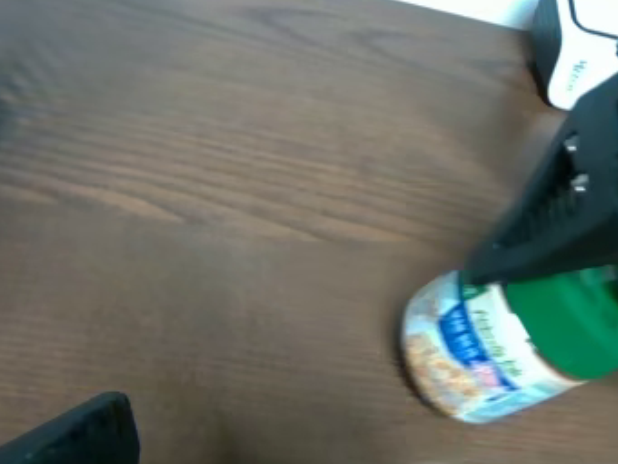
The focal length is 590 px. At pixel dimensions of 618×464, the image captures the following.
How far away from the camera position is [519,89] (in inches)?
19.30

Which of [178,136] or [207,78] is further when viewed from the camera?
[207,78]

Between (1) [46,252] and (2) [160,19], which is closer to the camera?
(1) [46,252]

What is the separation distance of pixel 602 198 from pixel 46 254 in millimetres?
244

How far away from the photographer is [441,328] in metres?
0.23

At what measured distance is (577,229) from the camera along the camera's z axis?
6.53 inches

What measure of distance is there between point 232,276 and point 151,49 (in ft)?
0.70

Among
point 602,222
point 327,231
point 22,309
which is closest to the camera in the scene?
point 602,222

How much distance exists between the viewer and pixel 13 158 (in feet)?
1.10

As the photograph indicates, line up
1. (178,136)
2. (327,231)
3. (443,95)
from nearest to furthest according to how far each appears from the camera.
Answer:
(327,231) < (178,136) < (443,95)

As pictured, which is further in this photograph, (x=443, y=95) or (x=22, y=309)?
(x=443, y=95)

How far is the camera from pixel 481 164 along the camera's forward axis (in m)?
0.40

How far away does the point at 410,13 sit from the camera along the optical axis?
559mm

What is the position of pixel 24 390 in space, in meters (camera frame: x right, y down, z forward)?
(-0.106, 0.060, 0.246)

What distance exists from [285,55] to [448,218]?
0.20 m

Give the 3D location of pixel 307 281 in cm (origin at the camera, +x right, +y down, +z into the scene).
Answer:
(0.1, 2.5, 30.2)

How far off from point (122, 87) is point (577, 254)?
0.32 m

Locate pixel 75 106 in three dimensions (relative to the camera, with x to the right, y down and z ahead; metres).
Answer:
(-0.135, -0.075, 0.374)

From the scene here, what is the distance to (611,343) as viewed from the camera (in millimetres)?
188

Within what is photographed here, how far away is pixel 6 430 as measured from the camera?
23.4 cm

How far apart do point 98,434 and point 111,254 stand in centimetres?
21.1

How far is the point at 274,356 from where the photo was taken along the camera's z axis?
0.885 ft

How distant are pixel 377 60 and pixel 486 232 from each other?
0.20 meters
